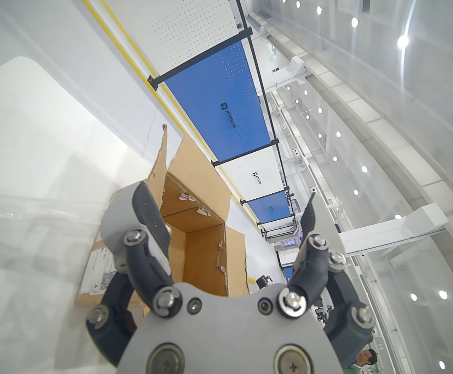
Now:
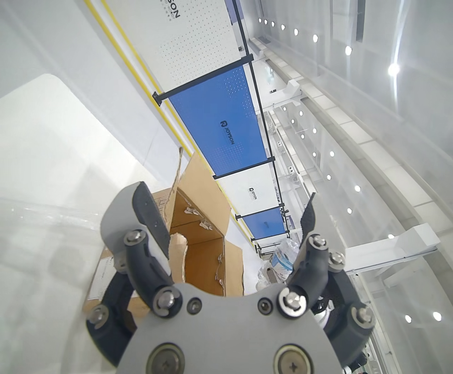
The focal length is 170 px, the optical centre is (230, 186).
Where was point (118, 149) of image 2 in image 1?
[105, 135]
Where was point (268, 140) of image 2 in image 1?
[271, 122]
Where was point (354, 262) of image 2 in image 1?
[360, 243]
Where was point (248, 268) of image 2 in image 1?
[253, 252]
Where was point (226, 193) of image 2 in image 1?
[229, 178]
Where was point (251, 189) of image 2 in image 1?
[255, 173]
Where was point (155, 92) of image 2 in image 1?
[150, 76]
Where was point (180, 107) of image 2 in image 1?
[177, 90]
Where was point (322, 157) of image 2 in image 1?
[328, 138]
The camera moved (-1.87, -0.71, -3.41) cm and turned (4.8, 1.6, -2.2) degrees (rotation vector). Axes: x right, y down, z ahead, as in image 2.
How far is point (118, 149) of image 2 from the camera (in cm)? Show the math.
In image 1: (105, 135)
Lens distortion: too large to triangulate
Depth by eye ≈ 46.2 cm
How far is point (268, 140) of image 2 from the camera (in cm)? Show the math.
In image 1: (271, 122)
Lens distortion: small
With the camera's turn undone = (271, 122) rotated by (-4.8, -1.6, 2.2) degrees = (267, 140)
Parallax in x = 267 - 268 = -1 px, too small to triangulate
Depth by eye ≈ 255.7 cm
